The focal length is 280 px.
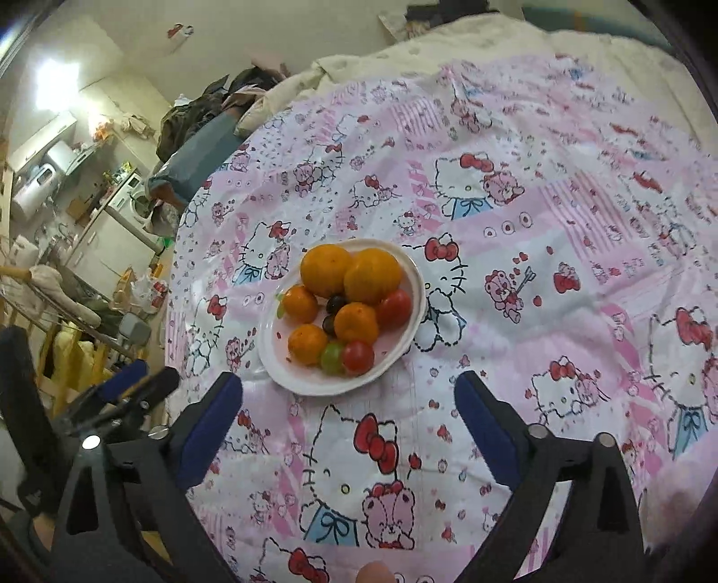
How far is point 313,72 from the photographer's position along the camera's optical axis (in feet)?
2.490

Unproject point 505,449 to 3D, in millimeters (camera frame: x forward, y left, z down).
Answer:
(64, -47, 45)

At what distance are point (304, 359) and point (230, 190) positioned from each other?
17.64 inches

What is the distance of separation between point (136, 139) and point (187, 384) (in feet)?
10.349

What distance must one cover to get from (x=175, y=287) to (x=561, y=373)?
2.000 ft

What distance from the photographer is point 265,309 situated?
0.337 meters

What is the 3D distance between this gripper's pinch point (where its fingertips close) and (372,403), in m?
0.125

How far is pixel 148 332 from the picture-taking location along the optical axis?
1.574 metres

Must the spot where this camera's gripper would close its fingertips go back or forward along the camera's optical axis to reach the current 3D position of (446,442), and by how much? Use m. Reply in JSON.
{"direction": "forward", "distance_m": 0.054}

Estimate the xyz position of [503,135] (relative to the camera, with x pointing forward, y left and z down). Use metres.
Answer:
(0.317, -0.236, -0.247)

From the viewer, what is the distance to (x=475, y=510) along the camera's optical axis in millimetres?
140

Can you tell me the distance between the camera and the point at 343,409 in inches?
9.76

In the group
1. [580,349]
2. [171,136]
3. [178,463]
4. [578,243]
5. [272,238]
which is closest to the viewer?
[178,463]

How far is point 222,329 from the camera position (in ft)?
1.193

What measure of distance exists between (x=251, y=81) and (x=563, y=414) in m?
1.440

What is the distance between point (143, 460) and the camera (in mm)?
50

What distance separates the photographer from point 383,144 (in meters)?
0.408

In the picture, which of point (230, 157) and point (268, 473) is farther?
point (230, 157)

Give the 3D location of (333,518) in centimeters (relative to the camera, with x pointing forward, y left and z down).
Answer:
(18.3, 1.2, 18.9)

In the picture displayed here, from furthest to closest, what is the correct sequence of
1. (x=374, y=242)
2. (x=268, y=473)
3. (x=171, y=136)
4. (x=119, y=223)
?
1. (x=119, y=223)
2. (x=171, y=136)
3. (x=374, y=242)
4. (x=268, y=473)

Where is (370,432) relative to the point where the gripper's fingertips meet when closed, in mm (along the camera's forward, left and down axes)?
(95, -19, 81)

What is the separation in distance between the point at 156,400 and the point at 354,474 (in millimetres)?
170

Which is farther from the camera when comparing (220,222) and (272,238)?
(220,222)

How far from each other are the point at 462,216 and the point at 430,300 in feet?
0.369

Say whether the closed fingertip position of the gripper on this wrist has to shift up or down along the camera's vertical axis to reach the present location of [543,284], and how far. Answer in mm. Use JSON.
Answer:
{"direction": "up", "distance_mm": 50}

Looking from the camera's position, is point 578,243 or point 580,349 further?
point 578,243

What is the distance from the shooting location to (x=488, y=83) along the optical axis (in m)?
0.398
